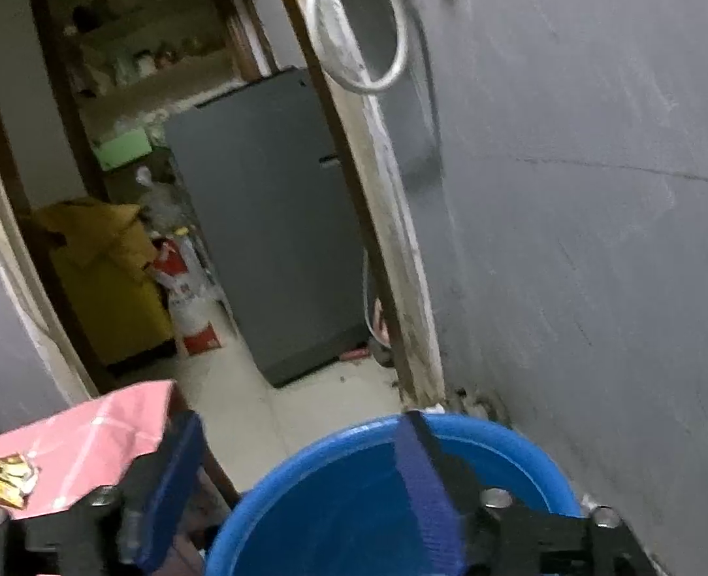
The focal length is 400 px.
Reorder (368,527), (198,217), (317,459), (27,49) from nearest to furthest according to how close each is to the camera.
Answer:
(317,459)
(368,527)
(198,217)
(27,49)

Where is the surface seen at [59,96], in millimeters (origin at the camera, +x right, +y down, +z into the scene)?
(-1330, -944, 1348)

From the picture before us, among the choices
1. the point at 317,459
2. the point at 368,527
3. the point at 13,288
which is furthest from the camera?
the point at 13,288

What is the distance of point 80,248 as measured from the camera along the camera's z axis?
1310 mm

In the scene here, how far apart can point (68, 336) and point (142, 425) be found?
518 millimetres

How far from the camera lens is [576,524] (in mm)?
68

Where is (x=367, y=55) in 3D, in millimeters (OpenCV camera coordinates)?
(39, -428, 654)

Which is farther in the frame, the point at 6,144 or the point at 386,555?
the point at 6,144

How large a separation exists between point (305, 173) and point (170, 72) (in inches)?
45.43

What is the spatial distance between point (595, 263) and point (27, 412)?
103.4 centimetres

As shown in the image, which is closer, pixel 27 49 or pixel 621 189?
pixel 621 189

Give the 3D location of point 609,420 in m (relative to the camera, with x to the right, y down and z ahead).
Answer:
(0.410, 0.194, 0.512)

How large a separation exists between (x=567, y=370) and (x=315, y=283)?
0.73m

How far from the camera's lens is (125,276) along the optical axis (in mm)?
1431

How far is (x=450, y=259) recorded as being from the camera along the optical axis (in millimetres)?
826

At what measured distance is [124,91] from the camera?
59.72 inches

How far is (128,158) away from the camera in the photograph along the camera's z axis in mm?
1491

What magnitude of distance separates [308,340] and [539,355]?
2.303 feet

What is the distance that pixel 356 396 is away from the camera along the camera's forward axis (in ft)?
3.58

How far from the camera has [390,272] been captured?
2.754 ft

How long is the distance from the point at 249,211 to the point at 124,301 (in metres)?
0.83

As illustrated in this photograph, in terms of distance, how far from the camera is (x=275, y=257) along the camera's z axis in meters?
1.08
